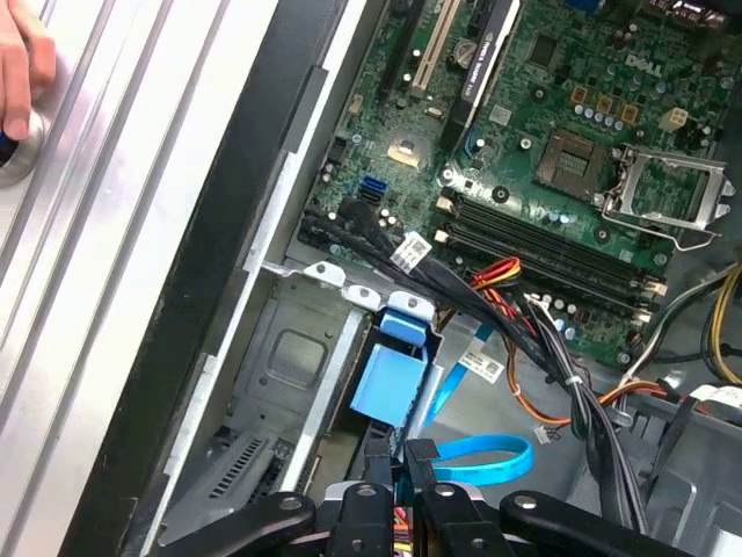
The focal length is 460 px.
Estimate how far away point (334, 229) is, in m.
0.267
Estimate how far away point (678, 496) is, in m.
0.236
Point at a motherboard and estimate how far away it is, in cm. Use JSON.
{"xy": [545, 132], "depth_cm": 31.6}
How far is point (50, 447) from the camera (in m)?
0.330
